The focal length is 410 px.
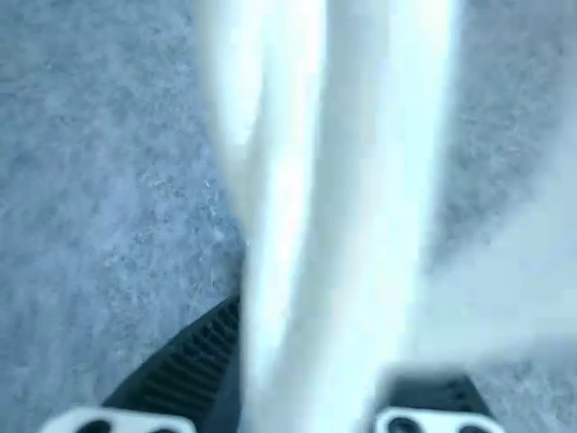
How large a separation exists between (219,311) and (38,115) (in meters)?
0.122

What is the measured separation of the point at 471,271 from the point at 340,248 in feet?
0.154

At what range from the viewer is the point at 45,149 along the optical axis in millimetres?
163

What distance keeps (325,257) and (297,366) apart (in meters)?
0.035

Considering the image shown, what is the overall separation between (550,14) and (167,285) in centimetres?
20.2

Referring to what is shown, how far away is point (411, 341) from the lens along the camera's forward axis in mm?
131

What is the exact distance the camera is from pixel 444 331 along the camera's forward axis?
13.4 centimetres

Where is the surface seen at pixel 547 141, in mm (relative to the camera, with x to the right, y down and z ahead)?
(100, -31, 165)

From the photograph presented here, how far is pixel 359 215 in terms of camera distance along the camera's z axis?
0.139m

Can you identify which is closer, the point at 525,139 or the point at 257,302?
the point at 257,302

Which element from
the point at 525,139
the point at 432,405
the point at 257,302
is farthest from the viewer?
the point at 525,139

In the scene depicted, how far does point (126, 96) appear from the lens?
170mm

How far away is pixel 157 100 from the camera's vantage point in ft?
0.556

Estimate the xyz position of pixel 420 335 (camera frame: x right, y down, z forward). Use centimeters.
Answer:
(3.9, 3.8, 13.2)

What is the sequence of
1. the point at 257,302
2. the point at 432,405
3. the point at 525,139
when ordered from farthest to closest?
the point at 525,139 > the point at 257,302 > the point at 432,405

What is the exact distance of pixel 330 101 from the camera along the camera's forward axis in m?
0.151

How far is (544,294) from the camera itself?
0.147m

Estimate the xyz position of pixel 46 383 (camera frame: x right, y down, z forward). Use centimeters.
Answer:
(-8.7, 5.7, 13.9)

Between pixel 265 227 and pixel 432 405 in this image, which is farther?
pixel 265 227

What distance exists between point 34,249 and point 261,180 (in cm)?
8.9

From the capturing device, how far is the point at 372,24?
165 millimetres

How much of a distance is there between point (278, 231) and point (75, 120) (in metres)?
0.100

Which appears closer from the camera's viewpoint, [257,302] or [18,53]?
[257,302]
